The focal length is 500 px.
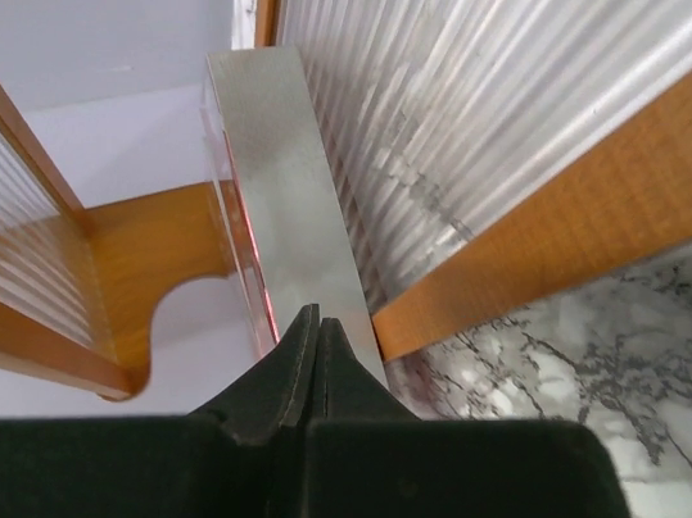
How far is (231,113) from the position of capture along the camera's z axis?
0.701 ft

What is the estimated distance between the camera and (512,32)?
4.93 inches

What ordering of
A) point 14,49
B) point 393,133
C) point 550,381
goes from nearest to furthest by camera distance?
point 550,381 → point 393,133 → point 14,49

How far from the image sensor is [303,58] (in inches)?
9.94

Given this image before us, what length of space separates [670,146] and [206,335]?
1.500 feet

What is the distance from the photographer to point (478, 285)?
129mm

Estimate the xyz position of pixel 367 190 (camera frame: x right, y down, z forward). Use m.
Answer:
(0.010, -0.033, 0.239)

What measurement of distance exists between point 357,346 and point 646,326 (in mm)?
122

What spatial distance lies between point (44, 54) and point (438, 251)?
1.398ft

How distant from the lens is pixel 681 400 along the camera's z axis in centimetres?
11.0

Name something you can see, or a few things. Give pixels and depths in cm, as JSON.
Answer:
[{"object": "wooden rail", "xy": [548, 237], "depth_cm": 9.9}]

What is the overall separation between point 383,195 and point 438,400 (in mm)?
99

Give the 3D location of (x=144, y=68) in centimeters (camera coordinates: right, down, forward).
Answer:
(-19.9, -18.8, 49.5)

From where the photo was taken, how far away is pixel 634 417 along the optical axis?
12.3cm

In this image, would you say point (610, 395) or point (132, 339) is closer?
point (610, 395)

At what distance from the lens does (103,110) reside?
51.6cm

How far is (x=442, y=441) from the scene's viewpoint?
3.3cm
